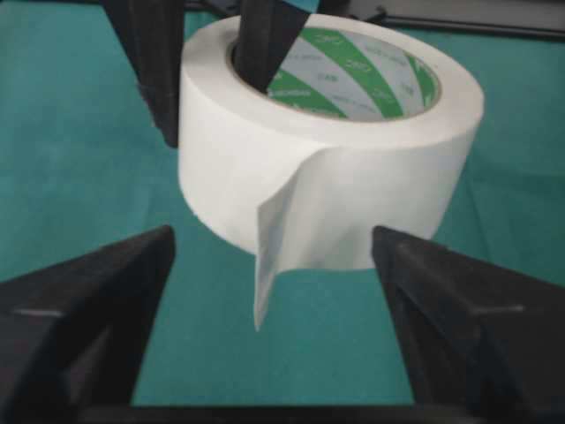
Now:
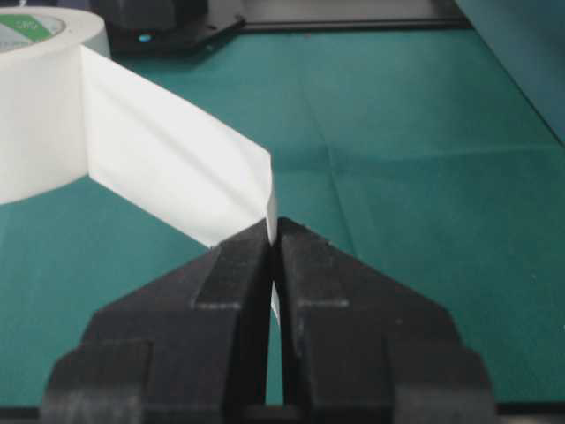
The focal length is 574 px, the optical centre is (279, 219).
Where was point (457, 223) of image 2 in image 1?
out of view
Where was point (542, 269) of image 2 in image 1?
out of view
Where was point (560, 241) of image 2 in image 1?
out of view
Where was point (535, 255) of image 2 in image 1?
out of view
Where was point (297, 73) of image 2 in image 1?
hidden
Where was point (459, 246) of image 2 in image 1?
out of view
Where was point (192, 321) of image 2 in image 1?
on the gripper
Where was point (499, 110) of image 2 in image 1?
out of view
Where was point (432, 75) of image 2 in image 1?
out of view
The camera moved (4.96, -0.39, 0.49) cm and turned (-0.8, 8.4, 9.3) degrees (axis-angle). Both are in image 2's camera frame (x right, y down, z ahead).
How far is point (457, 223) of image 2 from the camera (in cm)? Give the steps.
Match in image 1: out of view, so can't triangulate
Depth ≈ 44.3 cm
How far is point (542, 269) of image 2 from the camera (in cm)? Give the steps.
Match in image 1: out of view, so can't triangulate
Depth ≈ 41.2 cm
